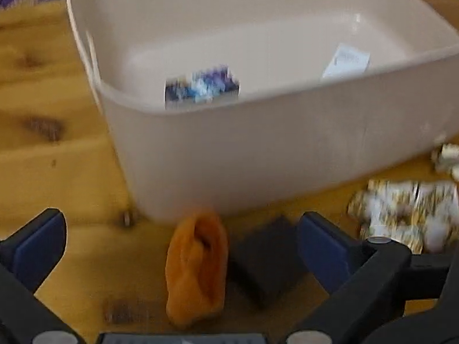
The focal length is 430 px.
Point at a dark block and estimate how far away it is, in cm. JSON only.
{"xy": [263, 262], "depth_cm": 21.0}
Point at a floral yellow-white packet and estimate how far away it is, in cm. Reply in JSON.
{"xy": [408, 209], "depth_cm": 23.5}
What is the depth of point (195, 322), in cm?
21.6
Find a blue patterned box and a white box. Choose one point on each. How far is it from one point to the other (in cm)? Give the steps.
Blue patterned box: pixel (201, 87), depth ~ 31.2 cm
White box: pixel (345, 59), depth ~ 34.3 cm
Gap across the image ~ 12.5 cm
Depth gap = 34.3 - 31.2 = 3.1 cm
Straight-line distance = sqrt(gap across the image**2 + depth gap**2) = sqrt(12.5**2 + 3.1**2) = 12.9 cm
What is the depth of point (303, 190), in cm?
25.6
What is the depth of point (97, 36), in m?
0.32
